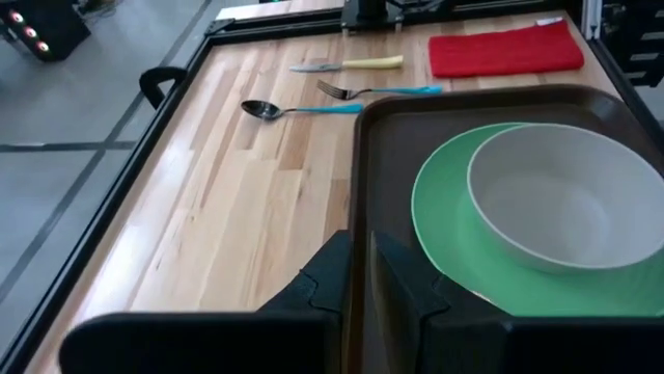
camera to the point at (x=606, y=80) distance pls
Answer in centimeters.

51.0

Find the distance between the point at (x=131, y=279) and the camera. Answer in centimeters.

42.3

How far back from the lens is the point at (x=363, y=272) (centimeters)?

38.1

